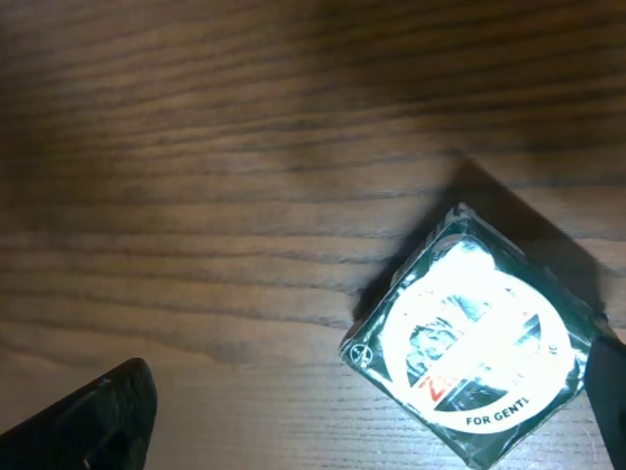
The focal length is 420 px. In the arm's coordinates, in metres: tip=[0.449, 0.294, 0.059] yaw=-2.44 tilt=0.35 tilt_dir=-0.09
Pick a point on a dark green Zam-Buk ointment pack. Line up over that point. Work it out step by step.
Dark green Zam-Buk ointment pack: at (471, 344)
Where the gripper would land: (390, 322)
Offset right in the picture ~ 0.025 m
Offset up in the picture ~ -0.005 m
Picture right, in the arm's axes = (cos(yaw), sin(yaw)) = (cos(-2.44), sin(-2.44)) = (-0.764, -0.645)
Picture up, in the arm's axes = (-sin(yaw), cos(yaw)) = (0.645, -0.764)
Move = offset right * picture right + offset up * picture up = 0.025 * (-0.764, -0.645) + (-0.005) * (0.645, -0.764) = (-0.022, -0.012) m
Target = tip + move = (0.449, 0.294) + (-0.022, -0.012) = (0.427, 0.282) m
Distance to move = sqrt((-0.022)**2 + (-0.012)**2) = 0.025 m
Lined up before the move (within 0.02 m)? 0.025 >= 0.02, so no
